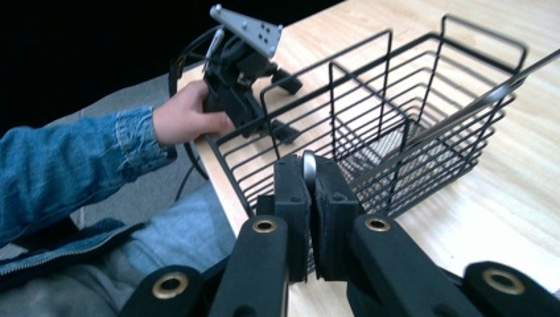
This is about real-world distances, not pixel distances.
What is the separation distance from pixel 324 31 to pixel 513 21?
0.926 feet

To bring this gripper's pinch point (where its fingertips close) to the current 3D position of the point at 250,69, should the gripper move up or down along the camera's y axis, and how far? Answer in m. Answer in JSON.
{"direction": "up", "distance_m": 0.104}

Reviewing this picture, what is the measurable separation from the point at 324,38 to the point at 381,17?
0.108 m

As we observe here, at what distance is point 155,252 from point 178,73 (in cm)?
23.0

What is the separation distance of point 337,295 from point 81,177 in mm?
300

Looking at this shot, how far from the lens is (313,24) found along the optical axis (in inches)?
20.61

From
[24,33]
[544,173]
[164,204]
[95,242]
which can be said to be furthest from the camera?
[164,204]

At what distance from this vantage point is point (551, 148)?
29.1 cm

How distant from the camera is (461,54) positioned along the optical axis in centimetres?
40.2

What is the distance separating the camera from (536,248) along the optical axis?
0.783 feet

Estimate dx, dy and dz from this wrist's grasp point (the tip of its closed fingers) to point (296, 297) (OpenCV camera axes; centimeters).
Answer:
(0.6, 11.5, 13.7)

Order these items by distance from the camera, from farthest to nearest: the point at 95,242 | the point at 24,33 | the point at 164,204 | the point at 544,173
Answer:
the point at 164,204 → the point at 24,33 → the point at 95,242 → the point at 544,173

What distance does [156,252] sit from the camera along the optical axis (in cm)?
36.5

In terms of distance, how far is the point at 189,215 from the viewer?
15.25 inches

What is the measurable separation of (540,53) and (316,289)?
1.381 ft

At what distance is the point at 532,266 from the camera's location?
0.231 meters

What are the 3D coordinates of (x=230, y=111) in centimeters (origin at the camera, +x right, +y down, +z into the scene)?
(-5.5, -5.3, 32.4)

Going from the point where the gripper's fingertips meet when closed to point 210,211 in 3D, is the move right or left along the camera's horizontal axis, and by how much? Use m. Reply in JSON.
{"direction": "left", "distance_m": 0.100}

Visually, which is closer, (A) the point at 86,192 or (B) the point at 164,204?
(A) the point at 86,192

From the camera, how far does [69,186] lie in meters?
0.320

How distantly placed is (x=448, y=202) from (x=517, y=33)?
31.3cm

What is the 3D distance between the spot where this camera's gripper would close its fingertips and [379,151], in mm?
241

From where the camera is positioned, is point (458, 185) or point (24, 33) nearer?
point (458, 185)

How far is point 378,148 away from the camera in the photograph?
33.2cm

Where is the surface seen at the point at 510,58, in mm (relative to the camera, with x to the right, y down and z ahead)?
(308, -133, 380)

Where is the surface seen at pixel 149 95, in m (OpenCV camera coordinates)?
(-0.676, -0.327, 1.495)

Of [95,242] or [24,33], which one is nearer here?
[95,242]
